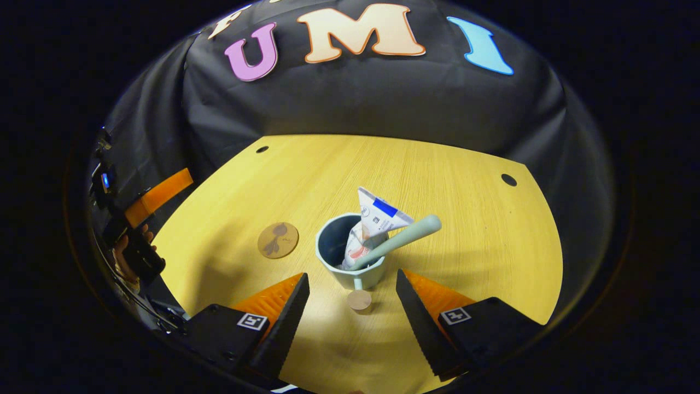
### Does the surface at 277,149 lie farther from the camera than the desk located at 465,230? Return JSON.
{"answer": true}

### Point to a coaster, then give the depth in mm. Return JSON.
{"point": [278, 239], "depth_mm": 296}

